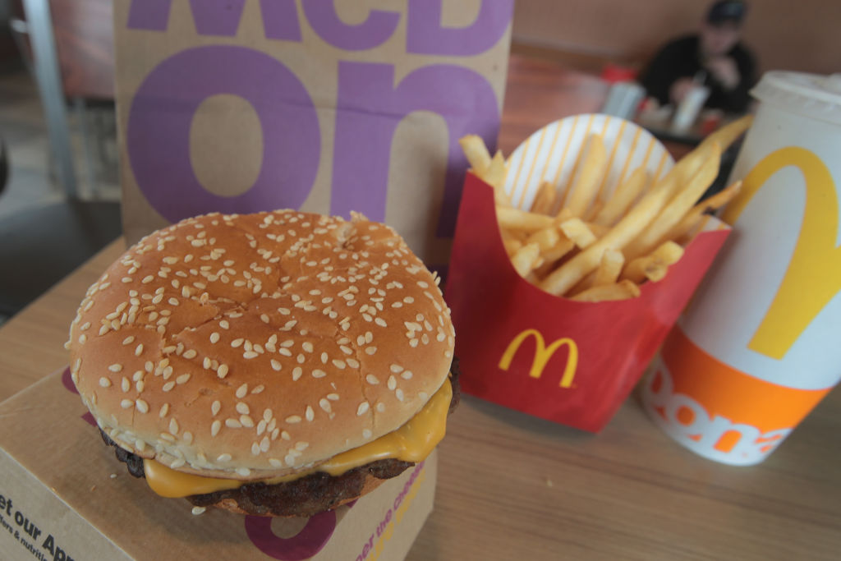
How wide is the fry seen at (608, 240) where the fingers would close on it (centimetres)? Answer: 0.6
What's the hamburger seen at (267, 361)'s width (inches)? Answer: 4.2
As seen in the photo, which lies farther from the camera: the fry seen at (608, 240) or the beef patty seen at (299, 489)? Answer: fry
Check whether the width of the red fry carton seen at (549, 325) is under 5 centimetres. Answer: no
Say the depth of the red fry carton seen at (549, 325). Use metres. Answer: 0.218
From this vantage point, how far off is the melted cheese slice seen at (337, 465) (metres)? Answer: 0.158
